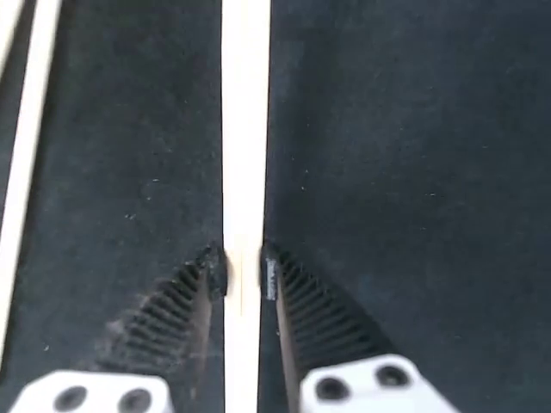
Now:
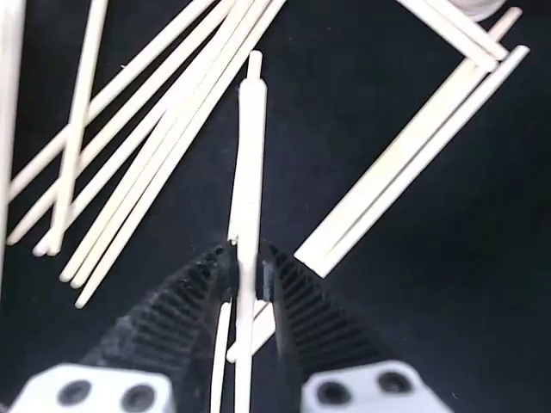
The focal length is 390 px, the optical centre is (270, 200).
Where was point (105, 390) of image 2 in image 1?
on the gripper
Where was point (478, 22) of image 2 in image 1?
out of view
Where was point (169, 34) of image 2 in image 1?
out of view
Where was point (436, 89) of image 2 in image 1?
out of view
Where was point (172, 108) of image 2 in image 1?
out of view
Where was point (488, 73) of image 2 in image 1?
out of view
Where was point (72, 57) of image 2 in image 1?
out of view
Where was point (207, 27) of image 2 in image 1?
out of view
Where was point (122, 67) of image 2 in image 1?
out of view
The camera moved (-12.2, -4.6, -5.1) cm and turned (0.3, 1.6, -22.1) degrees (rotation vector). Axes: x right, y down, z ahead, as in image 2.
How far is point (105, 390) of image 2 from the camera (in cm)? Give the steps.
Match in image 1: it moves with the camera, so can't triangulate
Estimated depth: about 7.3 cm
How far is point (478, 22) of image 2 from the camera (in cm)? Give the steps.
Match in image 1: out of view, so can't triangulate
Estimated depth: about 16.9 cm
